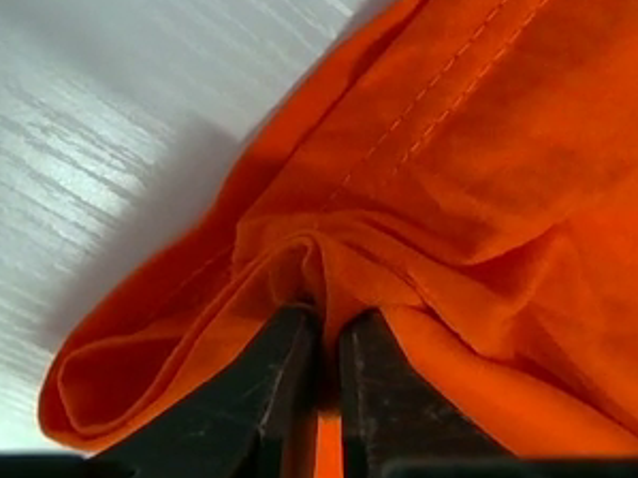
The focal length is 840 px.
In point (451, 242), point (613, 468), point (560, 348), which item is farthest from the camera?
point (560, 348)

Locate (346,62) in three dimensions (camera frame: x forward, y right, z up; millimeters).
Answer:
(159, 5, 34)

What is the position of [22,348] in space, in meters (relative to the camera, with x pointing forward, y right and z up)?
(0.182, -0.063, -0.024)

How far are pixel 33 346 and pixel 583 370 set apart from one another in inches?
5.00

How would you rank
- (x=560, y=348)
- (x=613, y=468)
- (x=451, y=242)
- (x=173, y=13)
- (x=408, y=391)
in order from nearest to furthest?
(x=613, y=468) → (x=408, y=391) → (x=173, y=13) → (x=451, y=242) → (x=560, y=348)

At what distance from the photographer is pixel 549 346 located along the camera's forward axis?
0.19 meters

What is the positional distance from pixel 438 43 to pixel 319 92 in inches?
0.97

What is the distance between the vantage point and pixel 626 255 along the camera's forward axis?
19.5 cm

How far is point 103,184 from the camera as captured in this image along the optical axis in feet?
0.54

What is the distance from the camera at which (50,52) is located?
5.76 inches

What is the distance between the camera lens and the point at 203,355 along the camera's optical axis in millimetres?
159

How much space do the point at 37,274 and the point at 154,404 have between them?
0.04 meters

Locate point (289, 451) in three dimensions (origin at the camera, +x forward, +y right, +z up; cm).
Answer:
(10.0, -0.3, -2.5)

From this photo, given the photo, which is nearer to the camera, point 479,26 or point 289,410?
point 289,410

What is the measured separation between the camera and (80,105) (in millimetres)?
153

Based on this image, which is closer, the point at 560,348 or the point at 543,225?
the point at 543,225

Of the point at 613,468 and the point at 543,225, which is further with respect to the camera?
the point at 543,225

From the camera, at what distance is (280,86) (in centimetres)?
15.9

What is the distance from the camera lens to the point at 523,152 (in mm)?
165

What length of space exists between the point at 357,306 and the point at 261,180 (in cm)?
4.0

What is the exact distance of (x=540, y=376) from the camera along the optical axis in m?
0.20
